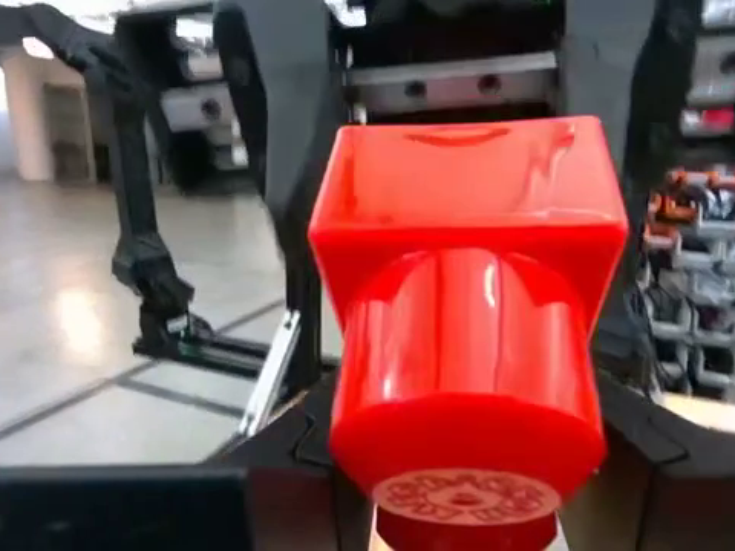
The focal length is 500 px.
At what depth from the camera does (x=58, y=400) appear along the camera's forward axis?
223.4 centimetres

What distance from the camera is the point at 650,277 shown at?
1952mm

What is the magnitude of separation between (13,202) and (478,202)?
663.0 cm

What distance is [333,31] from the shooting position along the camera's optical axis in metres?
0.13

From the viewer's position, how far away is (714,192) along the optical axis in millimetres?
1715

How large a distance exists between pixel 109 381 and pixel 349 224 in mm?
2700

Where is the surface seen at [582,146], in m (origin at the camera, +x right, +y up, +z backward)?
(0.030, 0.018, -0.068)

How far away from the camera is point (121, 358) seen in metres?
2.65

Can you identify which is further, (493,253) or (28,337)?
(28,337)

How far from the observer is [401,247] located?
0.06 metres

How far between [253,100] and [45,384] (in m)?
2.72

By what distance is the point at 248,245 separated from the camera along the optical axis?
4676mm

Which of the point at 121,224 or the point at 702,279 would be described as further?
the point at 702,279

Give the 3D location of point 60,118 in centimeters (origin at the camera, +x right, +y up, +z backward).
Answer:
(-320.4, 164.5, -541.8)

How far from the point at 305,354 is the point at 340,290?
0.58 metres

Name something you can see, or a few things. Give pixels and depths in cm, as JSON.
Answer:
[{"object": "block", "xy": [466, 306], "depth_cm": 6.0}]

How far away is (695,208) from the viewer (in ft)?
5.74

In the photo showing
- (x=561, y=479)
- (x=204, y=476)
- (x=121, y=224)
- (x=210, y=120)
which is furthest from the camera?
(x=121, y=224)
